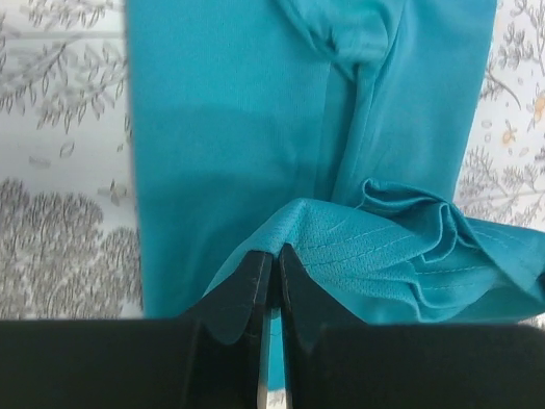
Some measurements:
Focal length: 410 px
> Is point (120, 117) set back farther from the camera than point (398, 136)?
no
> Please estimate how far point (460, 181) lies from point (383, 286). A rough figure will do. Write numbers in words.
eighteen centimetres
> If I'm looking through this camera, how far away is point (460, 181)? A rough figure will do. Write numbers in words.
thirty centimetres
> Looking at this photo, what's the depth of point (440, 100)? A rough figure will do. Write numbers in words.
twenty-five centimetres
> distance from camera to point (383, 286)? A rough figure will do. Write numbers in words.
sixteen centimetres
